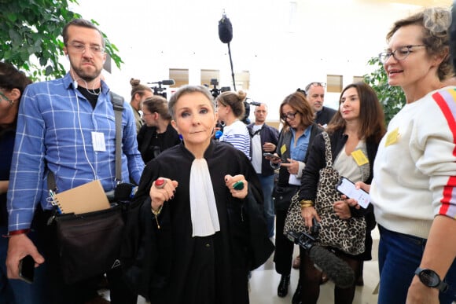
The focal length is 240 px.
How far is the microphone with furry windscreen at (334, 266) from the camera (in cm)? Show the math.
Edges: (312, 246), (353, 285)
Real size ≈ 18.9 cm
Apparent size = √((353 - 312)² + (285 - 246)²) = 57 px
Distance = focal length · real size / apparent size = 240 · 18.9 / 57 = 79.6 cm
